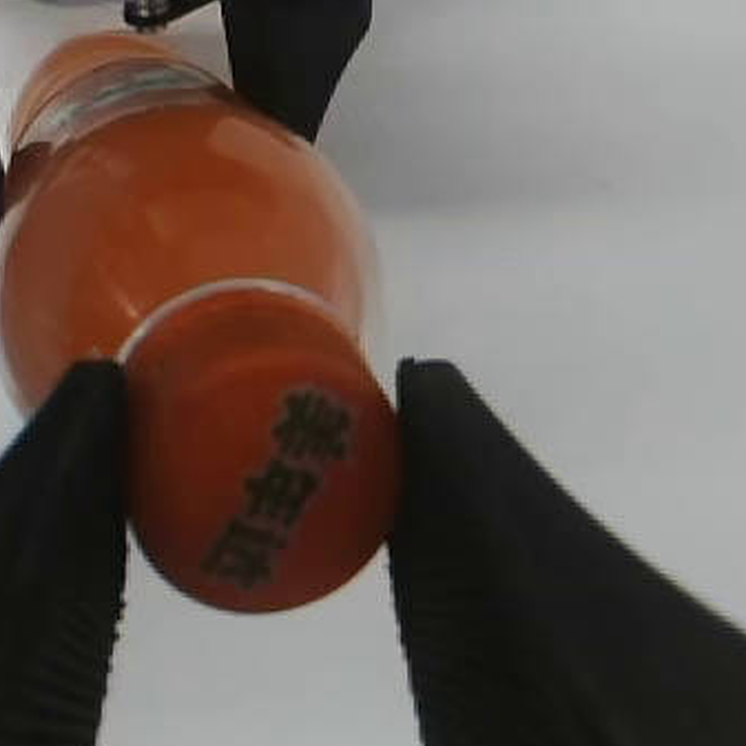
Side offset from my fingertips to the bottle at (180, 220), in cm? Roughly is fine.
Left: 1 centimetre

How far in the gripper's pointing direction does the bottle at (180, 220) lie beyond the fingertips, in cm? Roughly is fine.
3 centimetres

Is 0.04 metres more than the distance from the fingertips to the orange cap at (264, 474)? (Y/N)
Y

